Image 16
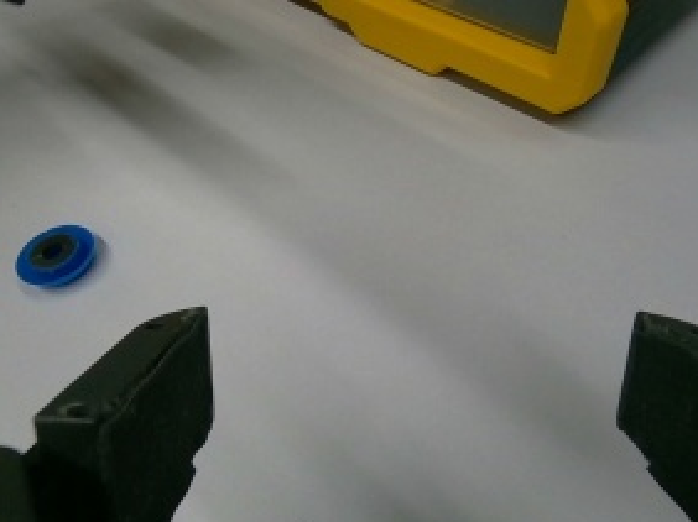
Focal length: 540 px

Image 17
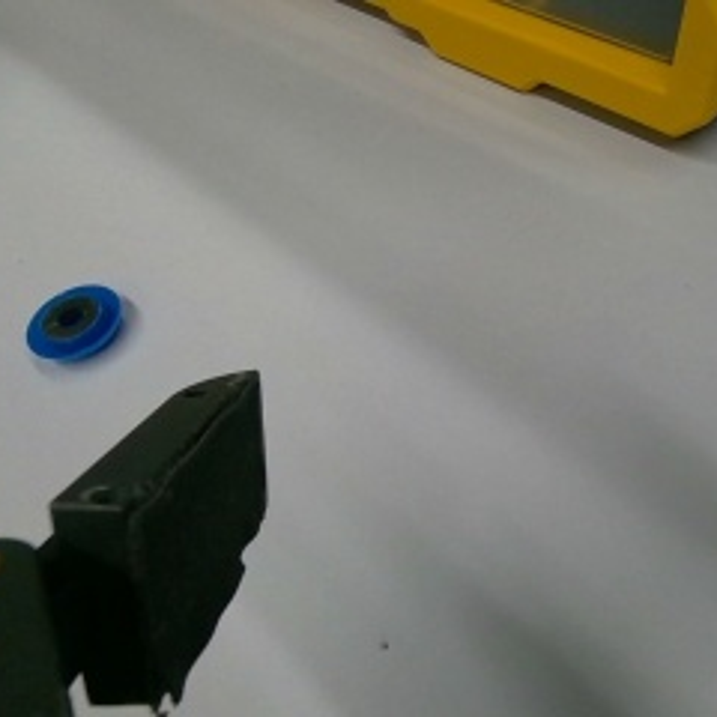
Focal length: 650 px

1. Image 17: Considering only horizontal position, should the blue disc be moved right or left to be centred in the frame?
right
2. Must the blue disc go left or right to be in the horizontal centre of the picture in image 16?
right
